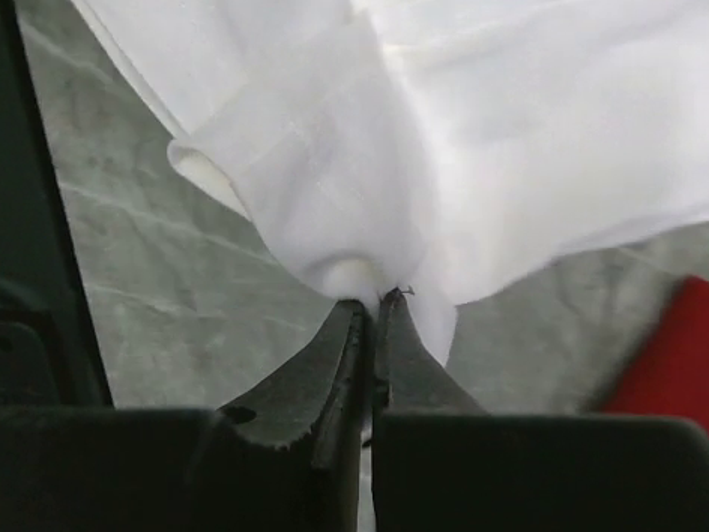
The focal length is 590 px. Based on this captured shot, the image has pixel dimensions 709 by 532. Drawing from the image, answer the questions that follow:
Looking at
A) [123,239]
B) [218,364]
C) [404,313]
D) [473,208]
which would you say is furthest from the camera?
[218,364]

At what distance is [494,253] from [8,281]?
0.600 ft

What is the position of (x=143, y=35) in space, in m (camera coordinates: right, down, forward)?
(-0.066, -0.072, 0.184)

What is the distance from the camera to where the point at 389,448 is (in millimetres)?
33

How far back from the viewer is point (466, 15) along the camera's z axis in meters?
0.170

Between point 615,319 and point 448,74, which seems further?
point 615,319

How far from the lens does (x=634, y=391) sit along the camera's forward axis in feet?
0.728

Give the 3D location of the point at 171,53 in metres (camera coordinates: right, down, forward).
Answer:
(-0.057, -0.067, 0.185)

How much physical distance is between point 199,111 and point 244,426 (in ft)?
0.469

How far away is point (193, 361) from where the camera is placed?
247 millimetres

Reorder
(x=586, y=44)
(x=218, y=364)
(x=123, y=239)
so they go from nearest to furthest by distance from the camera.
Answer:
1. (x=586, y=44)
2. (x=123, y=239)
3. (x=218, y=364)

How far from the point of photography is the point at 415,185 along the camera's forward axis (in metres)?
0.189

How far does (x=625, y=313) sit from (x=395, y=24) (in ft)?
0.455

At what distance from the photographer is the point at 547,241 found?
0.657 ft

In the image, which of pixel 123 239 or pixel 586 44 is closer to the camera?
pixel 586 44

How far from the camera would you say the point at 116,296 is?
235mm

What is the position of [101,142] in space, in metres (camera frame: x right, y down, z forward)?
(-0.086, -0.043, 0.205)

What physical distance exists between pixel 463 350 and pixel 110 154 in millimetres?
150

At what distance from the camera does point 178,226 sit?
0.717 ft

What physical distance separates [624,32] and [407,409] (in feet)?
0.485

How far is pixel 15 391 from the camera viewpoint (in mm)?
244

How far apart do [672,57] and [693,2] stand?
0.65 inches
